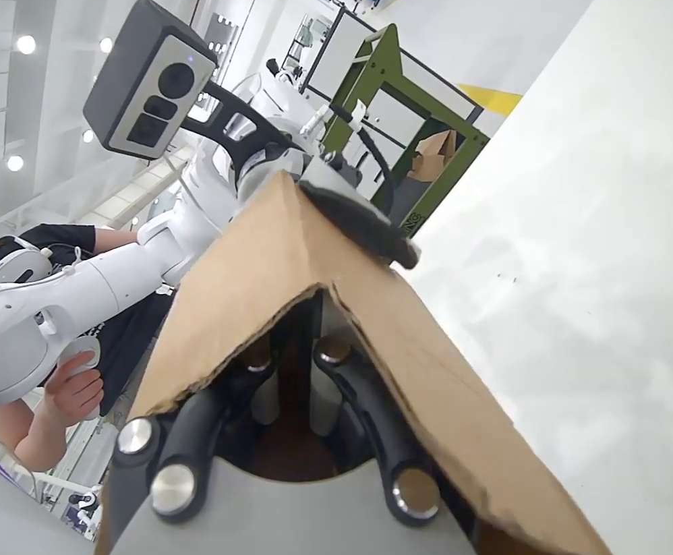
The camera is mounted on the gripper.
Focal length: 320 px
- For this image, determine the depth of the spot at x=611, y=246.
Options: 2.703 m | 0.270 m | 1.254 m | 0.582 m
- 0.270 m
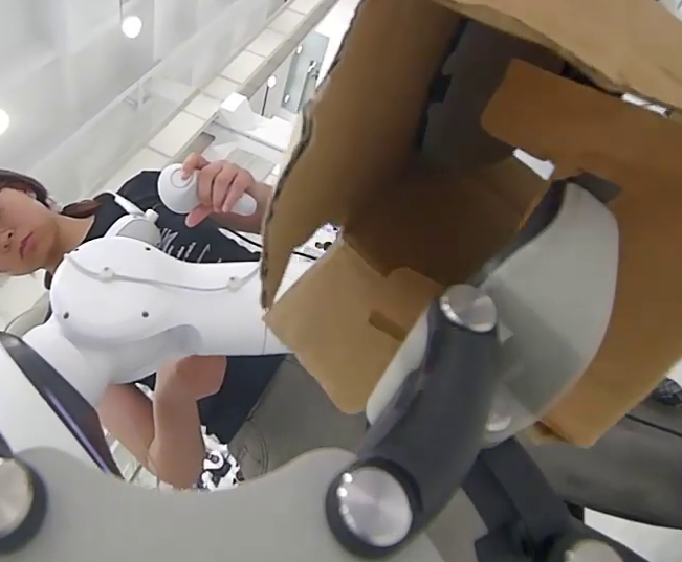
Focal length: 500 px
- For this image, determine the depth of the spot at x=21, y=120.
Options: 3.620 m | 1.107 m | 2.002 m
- 3.620 m
